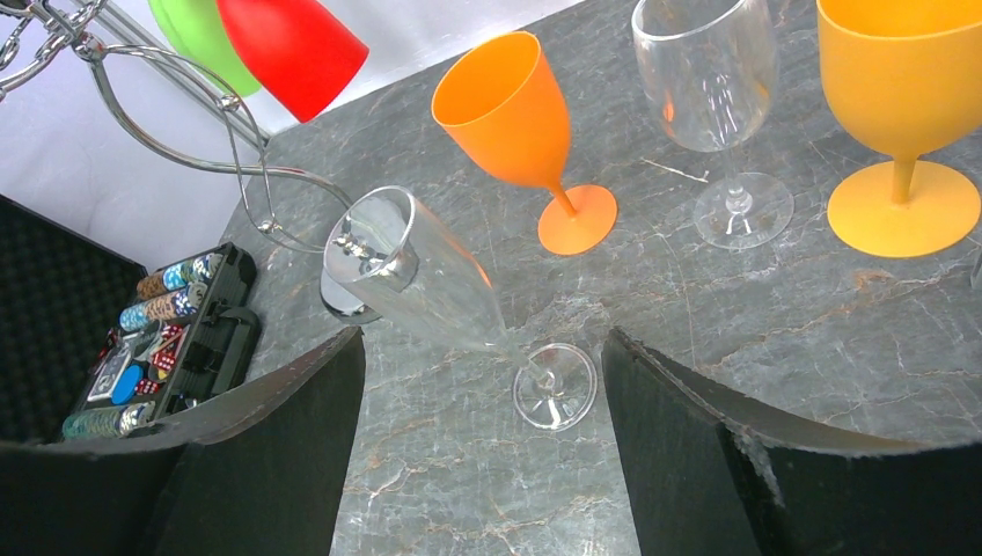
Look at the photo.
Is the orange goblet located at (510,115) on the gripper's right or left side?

Right for the orange goblet located at (510,115).

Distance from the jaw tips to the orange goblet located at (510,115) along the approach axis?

The orange goblet located at (510,115): 193 mm.

